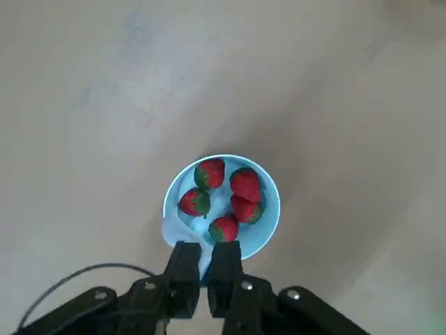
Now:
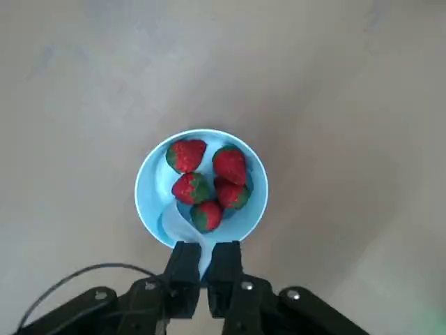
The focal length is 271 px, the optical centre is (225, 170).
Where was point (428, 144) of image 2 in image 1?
[426, 161]
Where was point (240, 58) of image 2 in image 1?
[253, 89]
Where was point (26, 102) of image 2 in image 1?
[68, 132]
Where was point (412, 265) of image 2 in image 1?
[415, 273]
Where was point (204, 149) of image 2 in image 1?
[222, 170]
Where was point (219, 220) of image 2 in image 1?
[236, 233]
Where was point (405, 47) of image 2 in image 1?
[401, 76]
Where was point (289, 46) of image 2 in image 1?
[296, 78]
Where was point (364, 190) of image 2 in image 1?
[367, 203]
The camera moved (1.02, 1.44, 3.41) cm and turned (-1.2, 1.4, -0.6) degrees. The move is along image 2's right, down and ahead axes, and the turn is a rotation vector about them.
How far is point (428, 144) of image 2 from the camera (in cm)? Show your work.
In image 1: (426, 161)
Lens distortion: small
Corrected for the turn = (426, 161) rotated by (1.2, -1.4, 0.6) degrees = (416, 158)
Shift in y = 158 − 144 = 14 px
Pixels from centre = 158 − 170 = -12 px
Depth = (focal length × move down − pixels from centre × move ahead) / shift = (271 × 1.44 − (-12) × 3.41) / 14 = (390.24 − (-40.92)) / 14 = 431.16 / 14 = 30.8 cm
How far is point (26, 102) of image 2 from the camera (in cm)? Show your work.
In image 1: (68, 132)
Lens distortion: small
Corrected for the turn = (68, 132) rotated by (1.2, -1.4, 0.6) degrees = (59, 124)
Shift in x = 59 − 26 = 33 px
Pixels from centre = 59 − 225 = -166 px
Depth = (focal length × move right − pixels from centre × move ahead) / shift = (271 × 1.02 − (-166) × 3.41) / 33 = (276.42 − (-566.06)) / 33 = 842.48 / 33 = 25.5 cm
